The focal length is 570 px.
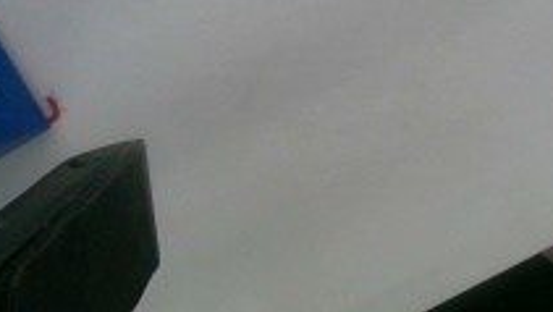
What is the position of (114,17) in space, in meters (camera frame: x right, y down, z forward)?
(-0.061, -0.053, 0.224)

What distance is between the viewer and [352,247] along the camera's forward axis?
239mm

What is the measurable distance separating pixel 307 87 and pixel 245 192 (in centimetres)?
5.0

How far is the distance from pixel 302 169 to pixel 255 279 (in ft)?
0.17

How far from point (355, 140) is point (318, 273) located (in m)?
0.06

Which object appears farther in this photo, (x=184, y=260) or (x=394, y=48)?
(x=184, y=260)

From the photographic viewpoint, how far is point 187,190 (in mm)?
236

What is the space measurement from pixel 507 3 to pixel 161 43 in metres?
0.14

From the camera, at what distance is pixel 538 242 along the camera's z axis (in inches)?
9.26

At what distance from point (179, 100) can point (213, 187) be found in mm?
37

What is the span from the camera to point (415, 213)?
23.5cm

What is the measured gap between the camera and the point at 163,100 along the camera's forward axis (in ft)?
0.75

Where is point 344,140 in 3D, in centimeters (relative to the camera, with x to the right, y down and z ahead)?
(2.8, -0.6, 23.0)

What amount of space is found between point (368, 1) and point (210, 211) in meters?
0.11

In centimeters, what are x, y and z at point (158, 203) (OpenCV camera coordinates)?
(-4.7, 1.9, 23.8)

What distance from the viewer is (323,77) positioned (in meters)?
0.23

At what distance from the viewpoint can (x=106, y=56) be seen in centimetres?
22.7

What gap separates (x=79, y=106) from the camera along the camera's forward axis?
0.23 meters

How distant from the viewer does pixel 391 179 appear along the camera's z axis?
0.23m
